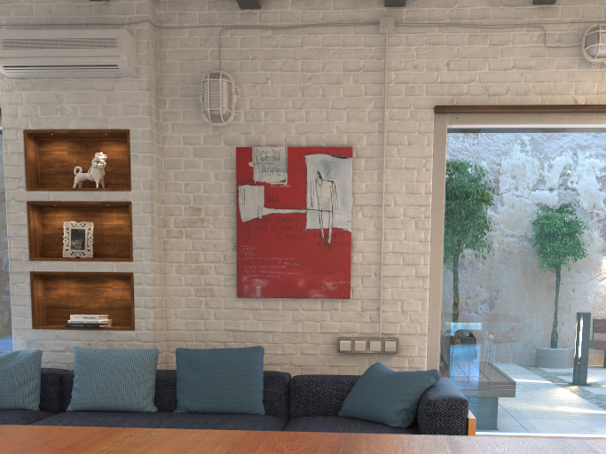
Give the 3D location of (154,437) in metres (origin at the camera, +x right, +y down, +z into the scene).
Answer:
(-0.22, 0.31, 1.13)

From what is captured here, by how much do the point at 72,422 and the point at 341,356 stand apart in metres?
1.78

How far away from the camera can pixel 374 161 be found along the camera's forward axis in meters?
5.15

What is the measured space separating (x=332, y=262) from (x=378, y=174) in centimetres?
63

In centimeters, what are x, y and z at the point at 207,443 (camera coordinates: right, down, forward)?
(-14, 31, 108)

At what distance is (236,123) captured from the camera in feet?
17.2

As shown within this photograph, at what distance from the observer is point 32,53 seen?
5.04m

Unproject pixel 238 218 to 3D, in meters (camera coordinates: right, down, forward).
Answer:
(-0.42, -0.05, 5.17)

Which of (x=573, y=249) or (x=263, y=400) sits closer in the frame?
(x=263, y=400)

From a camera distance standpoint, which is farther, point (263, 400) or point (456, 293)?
point (456, 293)

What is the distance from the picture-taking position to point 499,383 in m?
5.04

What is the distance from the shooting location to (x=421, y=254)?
5064 mm

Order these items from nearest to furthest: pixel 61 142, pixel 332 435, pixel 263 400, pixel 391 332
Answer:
pixel 332 435, pixel 263 400, pixel 391 332, pixel 61 142

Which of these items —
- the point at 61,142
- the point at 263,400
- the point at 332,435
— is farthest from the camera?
the point at 61,142

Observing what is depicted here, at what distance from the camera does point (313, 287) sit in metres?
5.09

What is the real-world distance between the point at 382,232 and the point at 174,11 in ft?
6.25

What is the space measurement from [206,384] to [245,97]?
6.17ft

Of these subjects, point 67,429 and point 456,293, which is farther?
point 456,293

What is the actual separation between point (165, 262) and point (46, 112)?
1.16m

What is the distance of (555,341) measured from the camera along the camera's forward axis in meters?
5.02

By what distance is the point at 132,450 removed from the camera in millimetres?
1033

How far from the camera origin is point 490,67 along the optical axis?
5.12 meters

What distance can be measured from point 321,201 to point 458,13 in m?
1.40
